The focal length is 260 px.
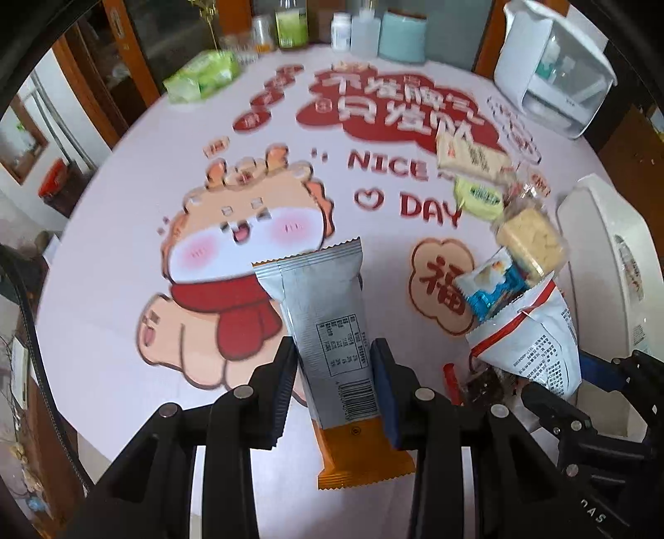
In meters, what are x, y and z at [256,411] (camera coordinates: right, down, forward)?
(-0.024, 0.042, 0.072)

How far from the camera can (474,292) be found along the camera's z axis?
0.635ft

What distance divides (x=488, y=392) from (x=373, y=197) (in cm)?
21.4

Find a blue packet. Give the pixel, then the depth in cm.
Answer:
(494, 290), 18.8 cm

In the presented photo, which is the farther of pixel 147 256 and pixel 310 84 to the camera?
pixel 310 84

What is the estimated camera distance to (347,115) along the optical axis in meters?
0.300

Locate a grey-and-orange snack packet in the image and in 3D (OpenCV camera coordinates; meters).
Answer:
(319,290), at (-0.004, 0.004, 0.097)

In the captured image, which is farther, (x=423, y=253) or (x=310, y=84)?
(x=310, y=84)

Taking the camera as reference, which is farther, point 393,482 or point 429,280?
point 429,280

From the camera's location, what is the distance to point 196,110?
0.325 meters

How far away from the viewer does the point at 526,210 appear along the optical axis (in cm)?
20.4

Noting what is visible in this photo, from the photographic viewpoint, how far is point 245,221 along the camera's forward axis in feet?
0.773

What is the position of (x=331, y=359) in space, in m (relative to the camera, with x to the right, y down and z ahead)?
(0.001, 0.032, 0.102)

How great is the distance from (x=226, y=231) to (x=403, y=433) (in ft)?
0.749

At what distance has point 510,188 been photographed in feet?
0.776

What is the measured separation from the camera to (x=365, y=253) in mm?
223

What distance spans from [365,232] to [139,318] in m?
0.237

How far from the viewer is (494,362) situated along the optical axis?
0.446 ft

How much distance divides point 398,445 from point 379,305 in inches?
5.80
